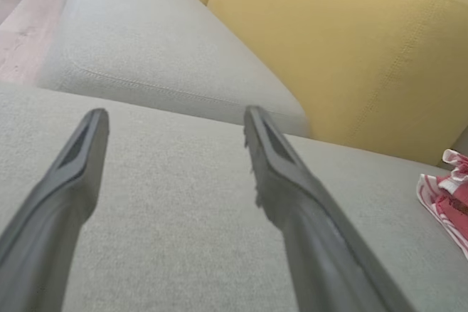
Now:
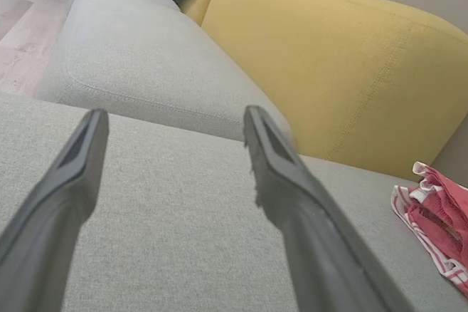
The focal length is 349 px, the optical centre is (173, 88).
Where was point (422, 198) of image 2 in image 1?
[453, 188]
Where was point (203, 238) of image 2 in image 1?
[219, 242]
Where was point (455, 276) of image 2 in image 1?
out of view
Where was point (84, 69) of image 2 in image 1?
[85, 53]
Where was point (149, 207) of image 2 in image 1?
[157, 208]
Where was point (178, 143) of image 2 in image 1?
[187, 132]
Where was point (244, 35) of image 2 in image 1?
[252, 14]
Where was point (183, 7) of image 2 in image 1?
out of view
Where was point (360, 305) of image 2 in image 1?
on the gripper
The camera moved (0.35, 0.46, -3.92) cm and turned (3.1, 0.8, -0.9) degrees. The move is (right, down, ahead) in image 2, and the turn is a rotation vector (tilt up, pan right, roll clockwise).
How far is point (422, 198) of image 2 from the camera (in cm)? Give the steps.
In image 1: (453, 188)
Lens distortion: too large to triangulate
Estimated depth ~ 43.5 cm
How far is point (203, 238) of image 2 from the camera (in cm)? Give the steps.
In image 1: (219, 242)
Lens distortion: small
Corrected for the turn = (219, 242) rotated by (-3.1, -0.8, 0.9) degrees = (213, 266)
Shift in y = 266 - 238 = 28 px
Pixels from centre = 266 - 88 = 178 px
Depth = (focal length * move down - pixels from centre * move ahead) / shift = (349 * 0.46 - 178 * (-3.92)) / 28 = (160.54 - (-697.76)) / 28 = 858.3 / 28 = 30.7 cm
